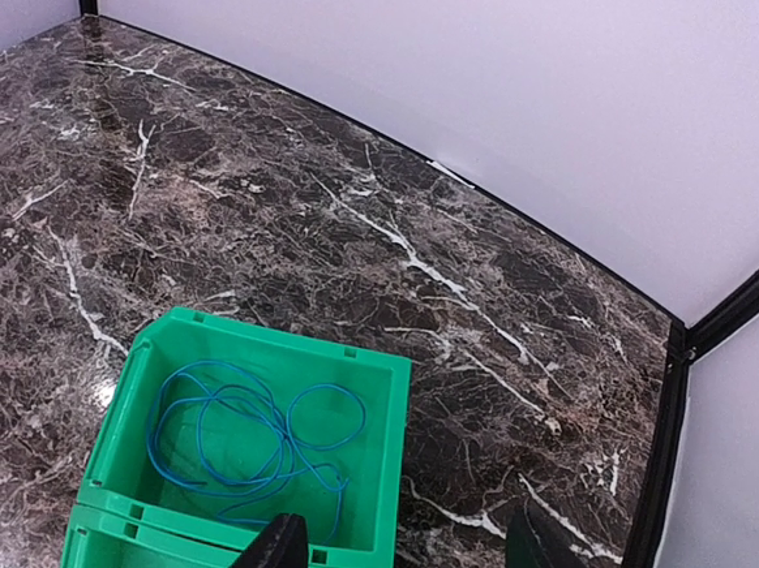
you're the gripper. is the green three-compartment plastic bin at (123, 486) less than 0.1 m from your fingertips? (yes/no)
no

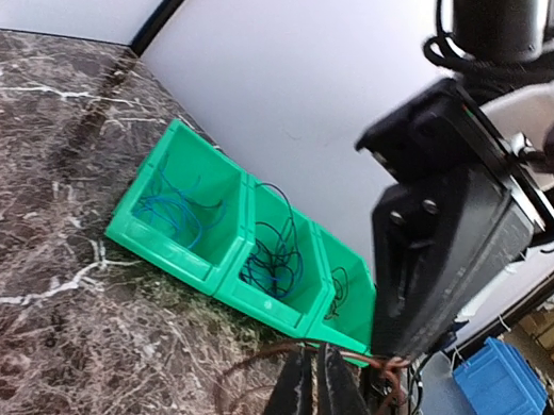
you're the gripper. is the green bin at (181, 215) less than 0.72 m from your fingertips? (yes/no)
yes

